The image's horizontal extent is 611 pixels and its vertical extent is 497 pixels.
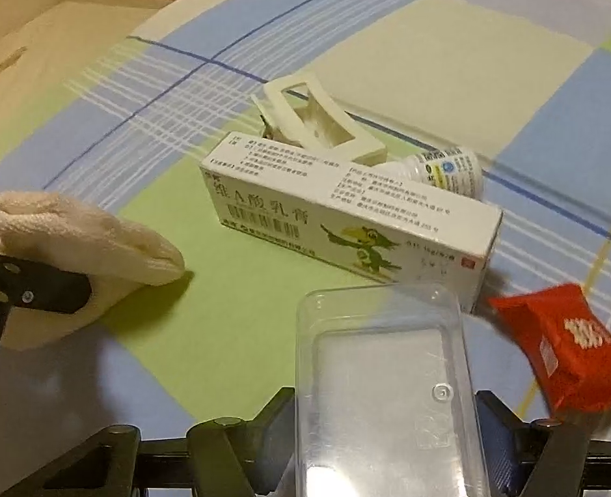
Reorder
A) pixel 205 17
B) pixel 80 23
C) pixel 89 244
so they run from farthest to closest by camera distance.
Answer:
pixel 80 23 > pixel 205 17 > pixel 89 244

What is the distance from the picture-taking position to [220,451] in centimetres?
8.4

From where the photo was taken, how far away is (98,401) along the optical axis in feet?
0.620

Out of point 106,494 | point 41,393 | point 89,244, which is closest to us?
point 106,494

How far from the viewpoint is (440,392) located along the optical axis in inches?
4.94

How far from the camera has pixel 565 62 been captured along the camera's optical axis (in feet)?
0.925

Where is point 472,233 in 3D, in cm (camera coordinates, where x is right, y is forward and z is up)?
(5.9, 16.5, 0.6)

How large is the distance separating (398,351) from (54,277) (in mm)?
131

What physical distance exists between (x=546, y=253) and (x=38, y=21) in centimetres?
166.2

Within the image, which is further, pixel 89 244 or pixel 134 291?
pixel 134 291

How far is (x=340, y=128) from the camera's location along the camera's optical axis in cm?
22.9

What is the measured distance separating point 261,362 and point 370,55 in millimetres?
219

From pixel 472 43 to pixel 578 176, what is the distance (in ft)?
0.455

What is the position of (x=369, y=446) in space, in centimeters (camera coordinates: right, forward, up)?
(1.6, 11.9, -5.1)

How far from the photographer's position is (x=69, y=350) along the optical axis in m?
0.207

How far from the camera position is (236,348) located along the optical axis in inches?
7.63

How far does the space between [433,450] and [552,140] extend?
196 mm

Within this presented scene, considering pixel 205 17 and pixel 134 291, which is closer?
pixel 134 291

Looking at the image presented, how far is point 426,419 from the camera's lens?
0.121 metres

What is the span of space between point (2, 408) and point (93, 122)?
20.4 centimetres

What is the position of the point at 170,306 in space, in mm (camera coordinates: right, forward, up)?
(-61, 212, -25)

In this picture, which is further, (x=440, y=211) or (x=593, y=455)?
(x=440, y=211)

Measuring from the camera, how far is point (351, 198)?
0.183m
